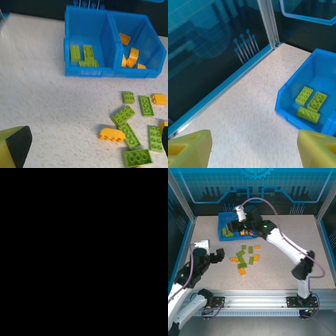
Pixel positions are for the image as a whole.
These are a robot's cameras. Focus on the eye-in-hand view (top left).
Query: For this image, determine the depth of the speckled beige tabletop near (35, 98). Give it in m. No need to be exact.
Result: Around 0.39 m.
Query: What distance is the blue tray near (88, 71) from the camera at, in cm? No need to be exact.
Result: It's roughly 40 cm from the lens.
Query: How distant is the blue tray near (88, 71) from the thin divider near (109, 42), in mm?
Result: Close to 128 mm.
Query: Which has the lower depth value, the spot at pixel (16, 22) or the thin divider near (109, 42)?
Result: It looks like the thin divider near (109, 42) is nearer.
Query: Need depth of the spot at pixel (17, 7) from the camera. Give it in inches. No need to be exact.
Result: The camera is 23 in from the spot at pixel (17, 7).
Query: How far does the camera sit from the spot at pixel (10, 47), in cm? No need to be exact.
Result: It's roughly 49 cm from the lens.
